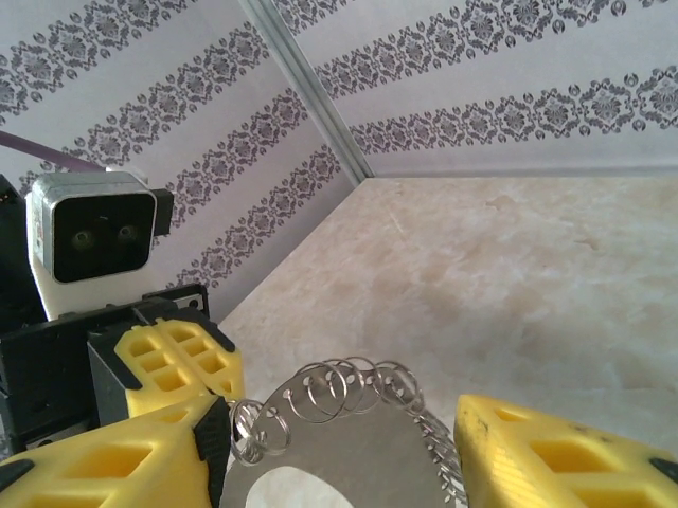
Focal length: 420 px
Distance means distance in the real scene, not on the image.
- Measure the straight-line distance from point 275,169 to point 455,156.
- 34.7 centimetres.
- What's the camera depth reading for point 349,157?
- 90.7 centimetres.
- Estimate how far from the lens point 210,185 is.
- 76.8 centimetres.
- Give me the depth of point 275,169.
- 83.6 centimetres.
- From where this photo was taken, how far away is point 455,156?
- 71.3 centimetres.
